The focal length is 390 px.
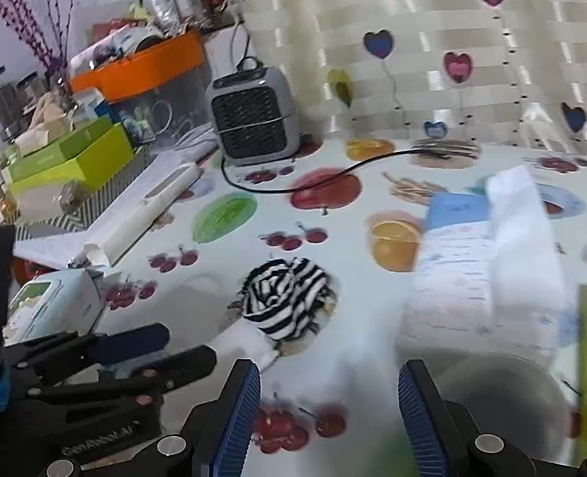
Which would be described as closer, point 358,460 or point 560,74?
point 358,460

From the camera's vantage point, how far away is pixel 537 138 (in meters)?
0.52

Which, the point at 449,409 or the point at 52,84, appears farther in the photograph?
the point at 52,84

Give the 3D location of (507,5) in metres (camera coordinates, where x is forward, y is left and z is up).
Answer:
(0.434, -0.305, 0.357)

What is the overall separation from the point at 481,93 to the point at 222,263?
0.46 metres

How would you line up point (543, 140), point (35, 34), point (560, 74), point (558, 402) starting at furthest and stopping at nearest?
point (35, 34) > point (543, 140) > point (560, 74) > point (558, 402)

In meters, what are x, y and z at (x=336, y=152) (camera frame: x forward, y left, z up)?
(0.523, -0.058, 0.118)

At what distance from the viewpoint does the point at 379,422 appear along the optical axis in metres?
0.21

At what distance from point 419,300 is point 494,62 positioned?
0.49 metres

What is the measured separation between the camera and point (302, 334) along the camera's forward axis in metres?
0.28

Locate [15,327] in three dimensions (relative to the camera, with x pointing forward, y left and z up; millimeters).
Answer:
(281, 257, -74)

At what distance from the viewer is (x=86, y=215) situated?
0.57 metres

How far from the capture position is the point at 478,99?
20.57 inches

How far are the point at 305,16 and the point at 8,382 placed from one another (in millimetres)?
614

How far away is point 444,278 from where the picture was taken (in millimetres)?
200

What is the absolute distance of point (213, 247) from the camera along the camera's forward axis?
1.343ft

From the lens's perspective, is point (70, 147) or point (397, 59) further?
point (70, 147)

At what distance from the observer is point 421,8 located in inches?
18.77

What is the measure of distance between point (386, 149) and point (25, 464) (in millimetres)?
501

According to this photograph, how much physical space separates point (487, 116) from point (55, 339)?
61.5 cm

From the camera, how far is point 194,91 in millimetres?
783

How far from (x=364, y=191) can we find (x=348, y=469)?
302 millimetres

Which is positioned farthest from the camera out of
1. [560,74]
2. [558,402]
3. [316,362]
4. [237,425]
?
[560,74]
